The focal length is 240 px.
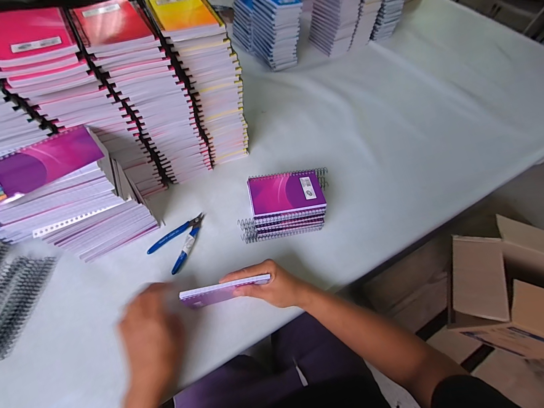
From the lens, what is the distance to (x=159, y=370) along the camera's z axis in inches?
11.94

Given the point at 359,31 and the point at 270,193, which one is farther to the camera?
the point at 359,31

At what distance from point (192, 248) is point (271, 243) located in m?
0.148

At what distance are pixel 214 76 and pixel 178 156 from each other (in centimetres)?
16.8

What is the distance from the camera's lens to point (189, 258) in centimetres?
44.3

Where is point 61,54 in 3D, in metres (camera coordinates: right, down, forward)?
(-0.247, -0.176, 0.284)

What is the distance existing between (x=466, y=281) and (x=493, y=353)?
1.282 ft

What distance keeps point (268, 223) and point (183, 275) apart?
17.2 centimetres

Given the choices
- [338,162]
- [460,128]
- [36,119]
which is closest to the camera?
[36,119]

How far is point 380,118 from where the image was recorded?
69.7 centimetres

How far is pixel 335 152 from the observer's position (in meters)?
0.600

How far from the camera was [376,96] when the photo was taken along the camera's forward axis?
74.3cm

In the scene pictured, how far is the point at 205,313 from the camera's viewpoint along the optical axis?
389 mm

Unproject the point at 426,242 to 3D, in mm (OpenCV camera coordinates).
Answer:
(737, 185, 1153)

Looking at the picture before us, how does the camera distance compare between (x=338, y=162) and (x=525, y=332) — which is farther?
(x=525, y=332)

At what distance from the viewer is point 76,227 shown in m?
0.368

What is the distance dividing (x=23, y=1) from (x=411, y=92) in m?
2.353

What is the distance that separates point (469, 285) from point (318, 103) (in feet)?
2.637

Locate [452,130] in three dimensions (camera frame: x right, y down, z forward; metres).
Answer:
(0.492, -0.201, 0.658)

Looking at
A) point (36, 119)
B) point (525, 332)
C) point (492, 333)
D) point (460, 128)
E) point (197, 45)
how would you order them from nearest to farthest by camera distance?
1. point (36, 119)
2. point (197, 45)
3. point (460, 128)
4. point (525, 332)
5. point (492, 333)

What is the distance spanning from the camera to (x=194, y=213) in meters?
0.498

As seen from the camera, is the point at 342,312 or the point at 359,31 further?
the point at 359,31

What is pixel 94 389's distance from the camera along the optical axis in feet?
1.102
